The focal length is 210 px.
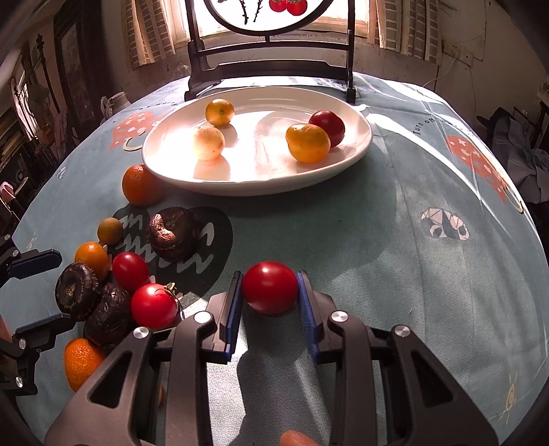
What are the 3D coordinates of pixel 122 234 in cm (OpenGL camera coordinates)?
(-14.4, -1.1, -16.7)

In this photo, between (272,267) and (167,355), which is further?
(272,267)

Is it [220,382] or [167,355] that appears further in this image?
[220,382]

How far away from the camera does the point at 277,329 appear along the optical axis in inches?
4.39

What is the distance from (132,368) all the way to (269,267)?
3.22 inches

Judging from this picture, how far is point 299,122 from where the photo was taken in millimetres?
253

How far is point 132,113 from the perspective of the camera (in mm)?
368

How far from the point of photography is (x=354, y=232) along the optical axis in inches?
5.80

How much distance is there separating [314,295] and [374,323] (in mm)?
49

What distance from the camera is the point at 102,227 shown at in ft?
0.48

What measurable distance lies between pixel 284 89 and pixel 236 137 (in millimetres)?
135

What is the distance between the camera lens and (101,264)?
0.13 m

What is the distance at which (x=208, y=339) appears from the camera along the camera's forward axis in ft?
0.23

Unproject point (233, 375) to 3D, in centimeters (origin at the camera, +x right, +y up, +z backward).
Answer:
(-2.2, -8.6, -9.6)

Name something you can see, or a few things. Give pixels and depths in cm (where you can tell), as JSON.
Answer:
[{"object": "red tomato", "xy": [271, 285], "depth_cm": 10.4}, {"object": "white plate", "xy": [357, 151]}]

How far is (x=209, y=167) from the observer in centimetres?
19.5

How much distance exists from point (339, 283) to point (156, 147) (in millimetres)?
227

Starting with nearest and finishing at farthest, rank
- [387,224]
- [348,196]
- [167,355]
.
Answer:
1. [167,355]
2. [387,224]
3. [348,196]
